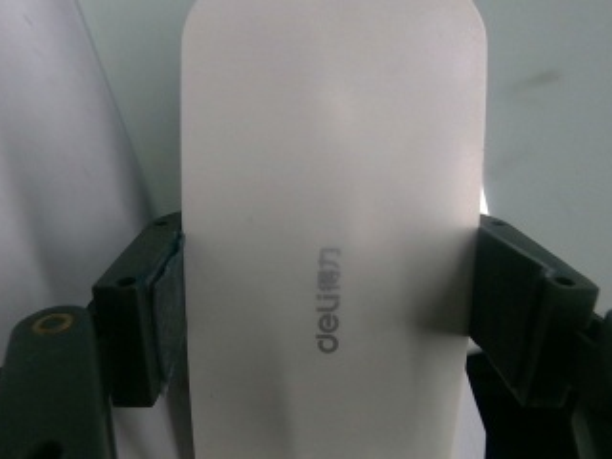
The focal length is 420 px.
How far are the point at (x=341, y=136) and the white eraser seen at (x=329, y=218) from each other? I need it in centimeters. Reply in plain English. Estimated: 1.7 centimetres.
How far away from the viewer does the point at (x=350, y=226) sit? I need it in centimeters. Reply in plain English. That's 8.8 centimetres.
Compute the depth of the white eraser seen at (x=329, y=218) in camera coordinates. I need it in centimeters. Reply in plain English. Estimated at 8.8 centimetres.
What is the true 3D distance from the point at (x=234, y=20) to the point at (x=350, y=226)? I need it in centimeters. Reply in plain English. Estimated: 4.8 centimetres.
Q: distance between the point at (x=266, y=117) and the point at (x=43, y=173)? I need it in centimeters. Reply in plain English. I'd say 5.3 centimetres.
